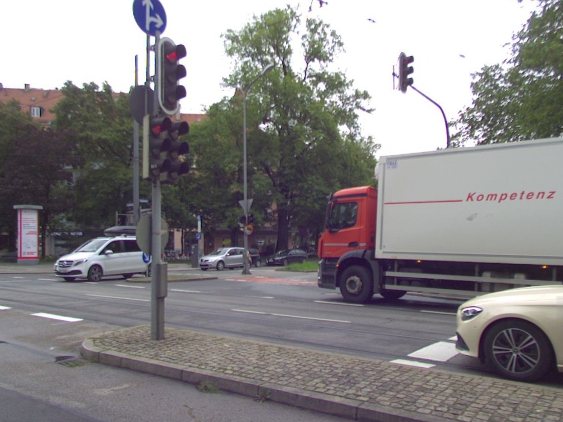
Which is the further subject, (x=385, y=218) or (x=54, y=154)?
(x=54, y=154)

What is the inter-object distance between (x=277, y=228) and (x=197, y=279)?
4121 cm

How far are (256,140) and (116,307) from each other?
38.7 meters

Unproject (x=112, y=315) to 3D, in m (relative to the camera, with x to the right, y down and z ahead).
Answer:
(-3.46, 2.08, 10.13)

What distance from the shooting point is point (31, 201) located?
40021mm

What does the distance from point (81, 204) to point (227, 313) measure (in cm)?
3532

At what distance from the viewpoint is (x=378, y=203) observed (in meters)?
13.2

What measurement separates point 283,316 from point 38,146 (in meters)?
35.5

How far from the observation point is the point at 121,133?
43.2 metres

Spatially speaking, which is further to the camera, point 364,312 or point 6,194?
point 6,194

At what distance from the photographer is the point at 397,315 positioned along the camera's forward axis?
1041cm

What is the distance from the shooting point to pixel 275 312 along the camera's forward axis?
34.9 feet

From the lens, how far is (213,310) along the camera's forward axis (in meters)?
10.9

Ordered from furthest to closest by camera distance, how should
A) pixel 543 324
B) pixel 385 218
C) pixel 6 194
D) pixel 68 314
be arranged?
pixel 6 194 → pixel 385 218 → pixel 68 314 → pixel 543 324

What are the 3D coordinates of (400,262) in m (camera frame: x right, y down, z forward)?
(3.05, 1.29, 12.94)

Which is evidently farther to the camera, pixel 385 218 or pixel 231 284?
pixel 231 284

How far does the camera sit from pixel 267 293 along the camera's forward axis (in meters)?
15.6

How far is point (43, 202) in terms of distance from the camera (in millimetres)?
39173

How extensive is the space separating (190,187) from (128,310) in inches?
1737

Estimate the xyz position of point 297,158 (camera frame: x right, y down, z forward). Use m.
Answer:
(1.64, -5.45, 54.13)

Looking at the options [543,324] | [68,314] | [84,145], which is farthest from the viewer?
[84,145]

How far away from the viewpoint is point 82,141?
46.2 m

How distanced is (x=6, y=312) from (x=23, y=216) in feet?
93.0
